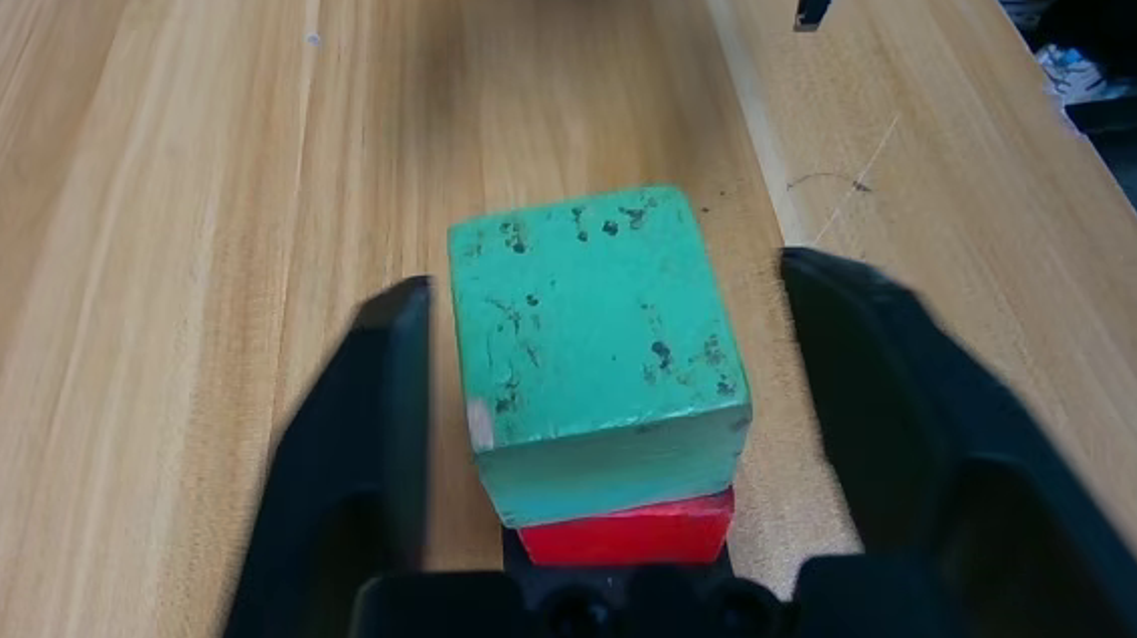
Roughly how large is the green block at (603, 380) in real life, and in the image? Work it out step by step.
Physical size ≈ 5.3 cm
Opposite edges: (571, 202), (627, 507)
Size in pixels = sqrt((627 - 571)^2 + (507 - 202)^2) = 310 px
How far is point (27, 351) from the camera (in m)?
0.221
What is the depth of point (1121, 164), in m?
1.017
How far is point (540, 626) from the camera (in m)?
0.061
